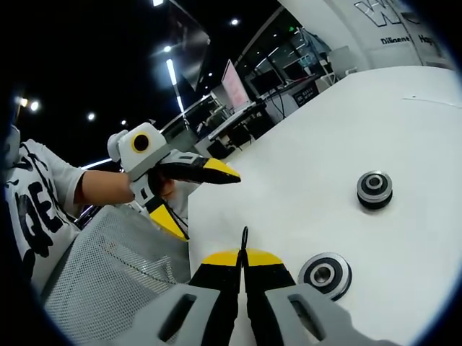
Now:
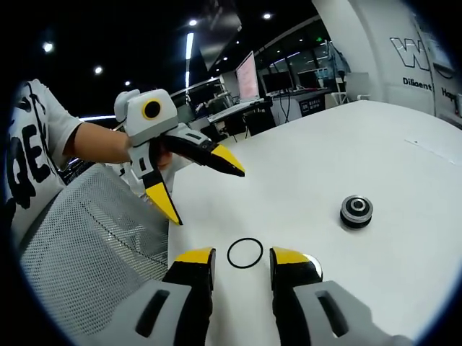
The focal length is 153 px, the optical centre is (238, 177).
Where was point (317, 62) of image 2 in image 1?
[297, 51]
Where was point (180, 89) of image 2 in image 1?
[177, 115]
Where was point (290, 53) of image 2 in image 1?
[270, 51]
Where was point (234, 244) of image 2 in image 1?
hidden
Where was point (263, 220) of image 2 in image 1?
[278, 223]
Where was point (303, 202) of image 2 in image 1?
[316, 195]
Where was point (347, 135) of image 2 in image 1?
[345, 113]
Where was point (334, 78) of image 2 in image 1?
[318, 61]
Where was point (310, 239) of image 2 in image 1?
[331, 232]
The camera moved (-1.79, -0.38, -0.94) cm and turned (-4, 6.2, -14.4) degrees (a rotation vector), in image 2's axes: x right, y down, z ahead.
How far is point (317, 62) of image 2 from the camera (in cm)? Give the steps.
Same point in image 1: (297, 51)
Lens distortion: too large to triangulate
Estimated depth ≈ 242.0 cm
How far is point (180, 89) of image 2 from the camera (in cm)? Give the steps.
Same point in image 1: (177, 115)
Lens distortion: too large to triangulate
Estimated depth ≈ 440.7 cm
